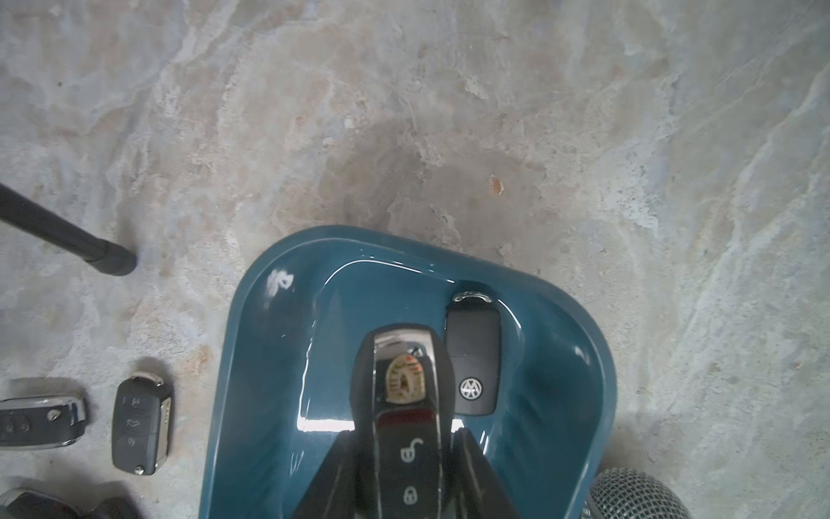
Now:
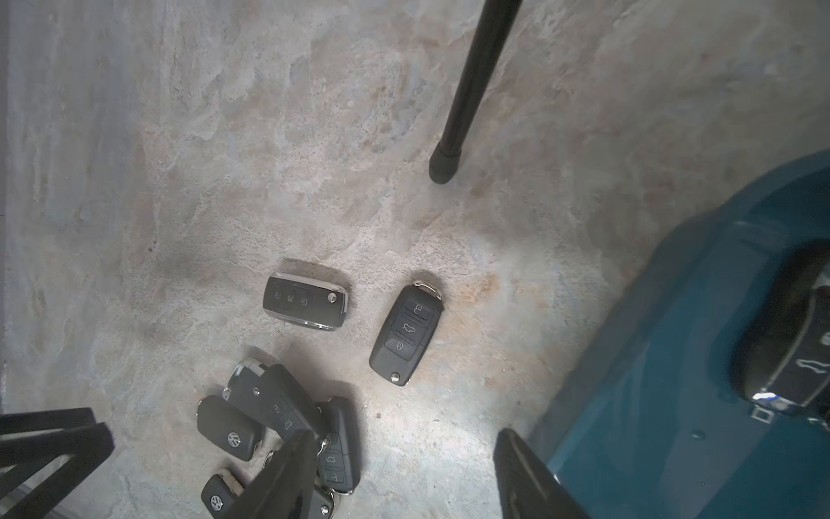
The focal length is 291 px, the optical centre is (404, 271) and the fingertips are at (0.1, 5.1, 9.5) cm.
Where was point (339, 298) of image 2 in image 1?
[63, 412]
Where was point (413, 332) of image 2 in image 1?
[138, 425]
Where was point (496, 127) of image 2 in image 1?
[159, 208]
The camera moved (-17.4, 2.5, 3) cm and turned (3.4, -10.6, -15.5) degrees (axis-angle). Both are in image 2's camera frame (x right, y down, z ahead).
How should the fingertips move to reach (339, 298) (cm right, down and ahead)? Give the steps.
Same point in image 1: (63, 412)
Lens distortion: small
Without the rotation = (63, 412) rotated by (-3.4, 10.6, 15.5) degrees = (142, 331)
Shift in x = 142 − 339 = -197 px
Pixels from centre = 142 − 404 = -262 px
Depth = (focal length × move right − pixels from centre × move ahead) ÷ shift = (291 × (-17.4) − (-262) × 3) ÷ (-197) = (-5063.4 − (-786)) ÷ (-197) = -4277.4 ÷ (-197) = 21.7 cm
Right of the camera = (x − centre x) × depth ÷ focal length = (339 − 404) × 21.7 ÷ 291 = -4.8 cm
Down from the camera = (y − centre y) × depth ÷ focal length = (298 − 271) × 21.7 ÷ 291 = 2.0 cm
Offset = (right, down, depth) − fingertips = (-4.8, 2.0, 21.7) − (0.1, 5.1, 9.5) = (-4.9, -3.1, 12.2) cm
Would the fingertips close on that exact spot? no
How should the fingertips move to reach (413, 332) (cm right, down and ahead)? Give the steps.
Same point in image 1: (138, 425)
Lens distortion: small
Without the rotation = (138, 425) rotated by (-3.4, 10.6, 15.5) degrees = (190, 362)
Shift in x = 190 − 413 = -223 px
Pixels from centre = 190 − 404 = -214 px
Depth = (focal length × move right − pixels from centre × move ahead) ÷ shift = (291 × (-17.4) − (-214) × 3) ÷ (-223) = (-5063.4 − (-642)) ÷ (-223) = -4421.4 ÷ (-223) = 19.8 cm
Right of the camera ≈ 0.6 cm
Down from the camera ≈ 3.9 cm
Offset = (right, down, depth) − fingertips = (0.6, 3.9, 19.8) − (0.1, 5.1, 9.5) = (0.5, -1.2, 10.3) cm
Would the fingertips close on that exact spot? no
